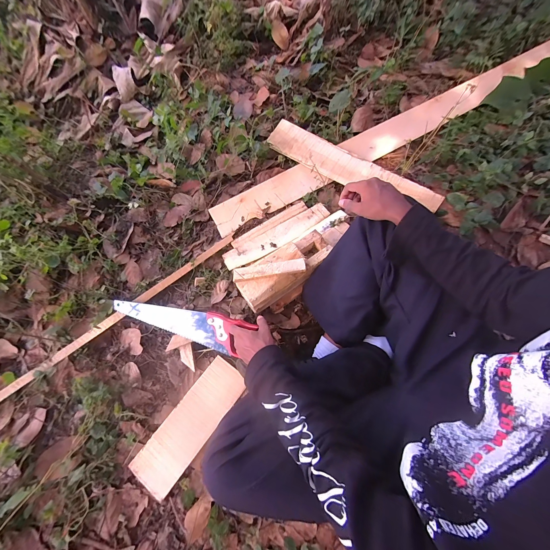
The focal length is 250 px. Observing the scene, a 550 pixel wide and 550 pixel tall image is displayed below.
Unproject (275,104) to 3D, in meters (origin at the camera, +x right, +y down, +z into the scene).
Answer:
(0.001, -0.631, 0.932)

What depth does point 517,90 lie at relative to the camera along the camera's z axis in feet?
2.927

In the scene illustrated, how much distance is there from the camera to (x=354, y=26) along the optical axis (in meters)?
1.078

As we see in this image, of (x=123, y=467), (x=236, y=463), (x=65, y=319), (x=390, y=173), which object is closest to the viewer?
(x=236, y=463)

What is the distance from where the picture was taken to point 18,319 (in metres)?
0.700

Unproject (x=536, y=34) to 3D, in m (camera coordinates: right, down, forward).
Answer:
(1.025, -0.944, 0.988)

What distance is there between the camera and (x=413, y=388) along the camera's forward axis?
18.26 inches

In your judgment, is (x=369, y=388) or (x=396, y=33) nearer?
(x=369, y=388)

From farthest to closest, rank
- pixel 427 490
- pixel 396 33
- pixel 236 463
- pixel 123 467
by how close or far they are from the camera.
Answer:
pixel 396 33 > pixel 123 467 > pixel 236 463 > pixel 427 490

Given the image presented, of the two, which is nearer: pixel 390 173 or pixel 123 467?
pixel 123 467

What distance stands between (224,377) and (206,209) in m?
0.515

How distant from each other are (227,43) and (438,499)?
1.530m

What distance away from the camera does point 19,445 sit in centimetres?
60.1

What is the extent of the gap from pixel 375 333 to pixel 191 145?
0.875m

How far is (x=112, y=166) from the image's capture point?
900mm

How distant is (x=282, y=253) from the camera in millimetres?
652

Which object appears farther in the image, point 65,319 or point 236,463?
point 65,319

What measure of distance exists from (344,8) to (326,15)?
3.05 inches

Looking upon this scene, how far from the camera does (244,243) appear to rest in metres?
0.757

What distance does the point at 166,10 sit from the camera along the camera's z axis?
3.732 ft

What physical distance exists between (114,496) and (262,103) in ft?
4.108

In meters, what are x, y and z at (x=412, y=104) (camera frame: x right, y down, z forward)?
(0.512, -0.636, 0.939)

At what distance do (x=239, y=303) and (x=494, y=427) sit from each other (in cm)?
54.8
